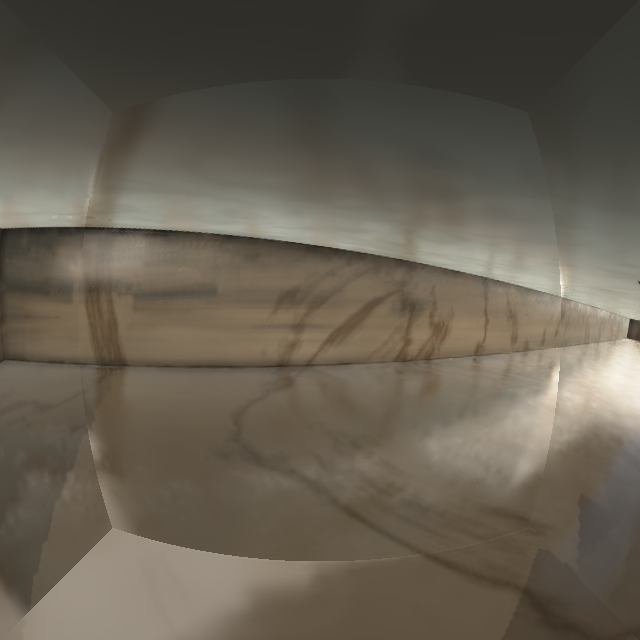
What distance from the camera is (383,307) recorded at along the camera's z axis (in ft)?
0.736

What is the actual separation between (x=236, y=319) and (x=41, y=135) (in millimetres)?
158

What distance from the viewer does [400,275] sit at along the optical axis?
22.6 cm

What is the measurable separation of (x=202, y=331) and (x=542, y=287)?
31.1 centimetres

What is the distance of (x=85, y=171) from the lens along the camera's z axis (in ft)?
0.146

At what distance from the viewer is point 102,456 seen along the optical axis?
75mm

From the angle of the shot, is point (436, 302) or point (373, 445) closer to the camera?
point (373, 445)

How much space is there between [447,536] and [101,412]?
0.430ft

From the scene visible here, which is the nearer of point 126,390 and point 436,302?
point 126,390

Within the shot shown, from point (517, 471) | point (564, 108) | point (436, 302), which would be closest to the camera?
point (564, 108)

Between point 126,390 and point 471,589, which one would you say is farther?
point 126,390

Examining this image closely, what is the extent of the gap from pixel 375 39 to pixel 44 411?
15.0cm

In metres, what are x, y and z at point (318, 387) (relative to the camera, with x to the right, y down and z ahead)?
(-0.001, 0.037, 0.168)

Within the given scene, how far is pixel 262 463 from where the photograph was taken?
0.302 feet

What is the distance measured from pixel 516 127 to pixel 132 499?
0.106 metres

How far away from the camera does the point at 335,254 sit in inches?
7.89

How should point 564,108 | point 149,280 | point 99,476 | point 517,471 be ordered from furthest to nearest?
point 149,280 → point 517,471 → point 99,476 → point 564,108

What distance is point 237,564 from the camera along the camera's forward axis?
0.051 m

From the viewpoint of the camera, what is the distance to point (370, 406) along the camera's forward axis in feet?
0.486

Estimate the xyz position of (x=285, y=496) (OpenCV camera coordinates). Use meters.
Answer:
(-0.010, 0.050, 0.077)

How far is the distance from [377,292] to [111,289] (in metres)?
0.176

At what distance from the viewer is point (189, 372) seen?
164mm

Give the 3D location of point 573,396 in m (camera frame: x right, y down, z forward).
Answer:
(0.189, 0.057, 0.170)
